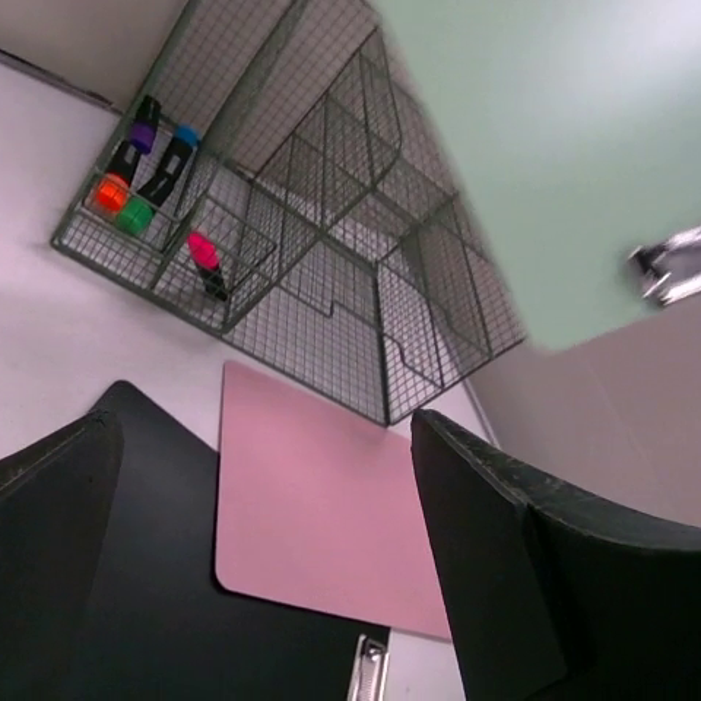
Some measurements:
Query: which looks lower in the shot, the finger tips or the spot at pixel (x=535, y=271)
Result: The finger tips.
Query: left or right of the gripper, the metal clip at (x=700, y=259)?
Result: Right.
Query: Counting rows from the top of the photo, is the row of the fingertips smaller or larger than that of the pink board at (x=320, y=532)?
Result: Smaller.
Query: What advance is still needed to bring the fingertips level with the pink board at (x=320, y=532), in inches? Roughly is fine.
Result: Approximately 4in.
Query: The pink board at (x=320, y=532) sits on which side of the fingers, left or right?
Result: Right.
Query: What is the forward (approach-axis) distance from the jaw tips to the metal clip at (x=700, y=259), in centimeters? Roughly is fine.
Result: Approximately 10cm.
